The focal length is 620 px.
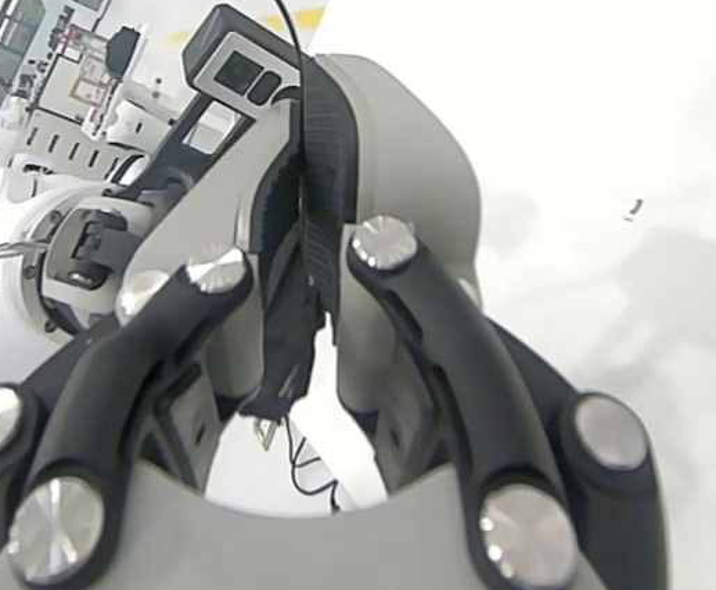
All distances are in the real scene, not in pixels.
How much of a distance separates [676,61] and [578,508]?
0.971 ft

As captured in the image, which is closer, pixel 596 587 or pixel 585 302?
pixel 596 587

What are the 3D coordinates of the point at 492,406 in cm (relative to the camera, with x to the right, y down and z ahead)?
(1.4, 1.1, 7.6)

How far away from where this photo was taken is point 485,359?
3.15 inches

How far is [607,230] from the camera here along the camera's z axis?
31.8 centimetres

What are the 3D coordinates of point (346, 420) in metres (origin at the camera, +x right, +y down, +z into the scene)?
(-0.010, 0.073, 0.452)

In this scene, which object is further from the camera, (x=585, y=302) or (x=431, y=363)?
(x=585, y=302)

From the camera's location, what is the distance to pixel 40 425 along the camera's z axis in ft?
0.251

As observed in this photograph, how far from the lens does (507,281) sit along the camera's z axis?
14.37 inches

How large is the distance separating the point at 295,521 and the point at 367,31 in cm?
57.5

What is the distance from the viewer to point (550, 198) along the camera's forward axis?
35.0cm

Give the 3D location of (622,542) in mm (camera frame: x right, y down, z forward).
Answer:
(25, 22, 75)

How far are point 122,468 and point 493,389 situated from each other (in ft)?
0.135

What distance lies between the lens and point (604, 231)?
0.319m

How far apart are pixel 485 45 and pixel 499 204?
0.128 m

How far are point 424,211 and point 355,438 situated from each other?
356 mm

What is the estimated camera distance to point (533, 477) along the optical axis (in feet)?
0.241

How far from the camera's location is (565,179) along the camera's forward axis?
1.127 feet

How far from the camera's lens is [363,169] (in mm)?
98

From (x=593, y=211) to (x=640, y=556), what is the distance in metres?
0.277
